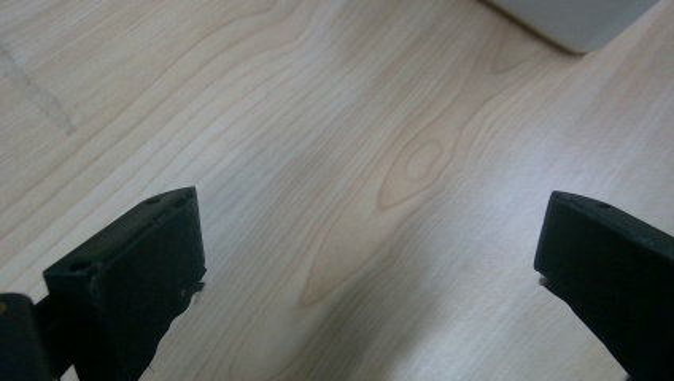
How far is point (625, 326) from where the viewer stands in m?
0.069

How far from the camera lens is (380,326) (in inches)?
5.77

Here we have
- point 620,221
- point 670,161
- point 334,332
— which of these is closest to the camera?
point 620,221

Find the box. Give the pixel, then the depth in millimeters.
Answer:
(573, 19), 166 millimeters

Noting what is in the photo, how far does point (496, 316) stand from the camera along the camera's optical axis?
148 millimetres

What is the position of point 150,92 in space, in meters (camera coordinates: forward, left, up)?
(0.177, 0.096, 0.051)

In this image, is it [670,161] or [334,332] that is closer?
[334,332]

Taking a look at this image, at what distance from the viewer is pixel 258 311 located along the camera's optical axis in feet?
0.484

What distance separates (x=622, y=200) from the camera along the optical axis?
0.163 metres

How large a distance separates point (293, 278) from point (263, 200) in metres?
0.038

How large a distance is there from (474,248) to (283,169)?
9.6 centimetres

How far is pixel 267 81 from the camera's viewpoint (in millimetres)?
179

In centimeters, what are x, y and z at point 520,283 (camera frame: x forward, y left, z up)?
(15.2, -8.1, -4.1)

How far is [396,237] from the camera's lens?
15.7 centimetres

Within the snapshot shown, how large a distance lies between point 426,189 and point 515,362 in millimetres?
82

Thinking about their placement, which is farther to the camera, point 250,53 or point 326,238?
point 250,53

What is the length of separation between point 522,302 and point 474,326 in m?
0.024

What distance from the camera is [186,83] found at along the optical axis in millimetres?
179
